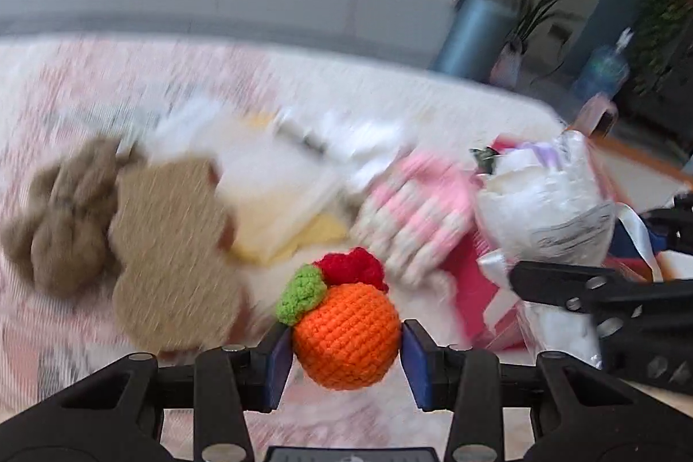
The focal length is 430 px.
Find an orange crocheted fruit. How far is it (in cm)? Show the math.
Position in the image: (347, 341)
Edge pixels: (313, 379), (387, 298)
Size in pixels = √((387 - 313)² + (379 - 298)²) = 110 px
Real size ≈ 3.7 cm
Distance from the camera = focal length × real size / size in pixels = 430 × 3.7 / 110 = 14.5 cm
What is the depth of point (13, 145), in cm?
30.0
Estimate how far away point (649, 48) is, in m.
2.082
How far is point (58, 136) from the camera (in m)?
0.324
